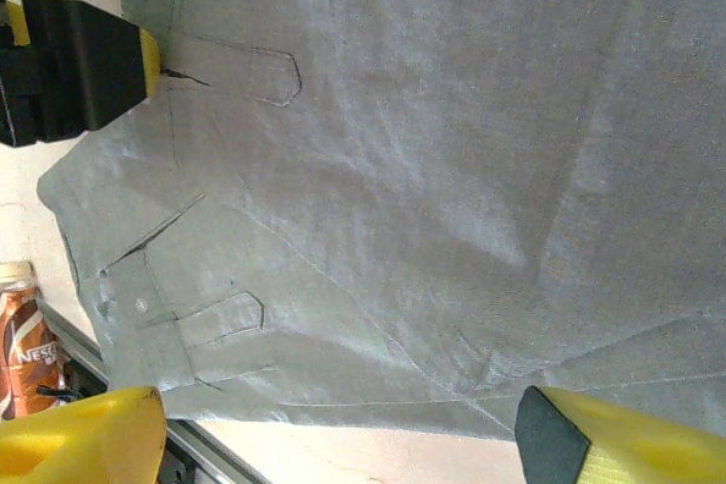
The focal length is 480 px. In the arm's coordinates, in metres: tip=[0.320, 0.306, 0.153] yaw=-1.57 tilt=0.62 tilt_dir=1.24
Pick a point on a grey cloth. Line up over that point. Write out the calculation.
Grey cloth: pixel (412, 154)
Where the gripper would land: (518, 253)
Offset right in the image ≈ -0.051 m
Offset up in the image ≈ 0.036 m
Image right, in the arm's axes = (cos(yaw), sin(yaw)) = (cos(-1.57), sin(-1.57)) = (0.001, -1.000)
Image up, in the arm's axes = (-sin(yaw), cos(yaw)) = (1.000, 0.001)
Move = offset right * image right + offset up * image up = -0.051 * (0.001, -1.000) + 0.036 * (1.000, 0.001) = (0.036, 0.051) m
New position = tip + move = (0.320, 0.306) + (0.036, 0.051) = (0.356, 0.357) m
Length of the move = sqrt(0.036^2 + 0.051^2) = 0.062 m
Already lined up (within 0.02 m)? 0.062 >= 0.02, so no
